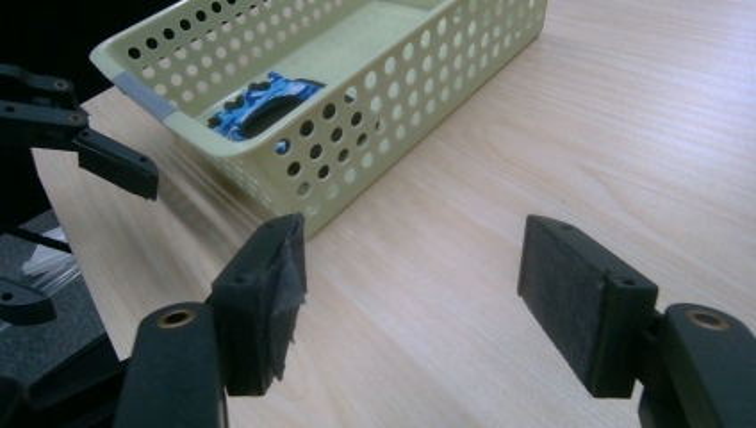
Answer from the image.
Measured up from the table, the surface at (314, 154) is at 5 centimeters.
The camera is 18 centimeters above the table.
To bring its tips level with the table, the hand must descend 9 centimeters.
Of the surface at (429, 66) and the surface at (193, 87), the surface at (193, 87) is lower.
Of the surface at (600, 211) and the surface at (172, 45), the surface at (172, 45) is higher.
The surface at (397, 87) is 5 centimeters above the table.
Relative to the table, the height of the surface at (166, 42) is 7 centimeters.
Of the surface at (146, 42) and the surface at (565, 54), the surface at (146, 42) is higher.
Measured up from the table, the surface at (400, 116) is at 3 centimeters.
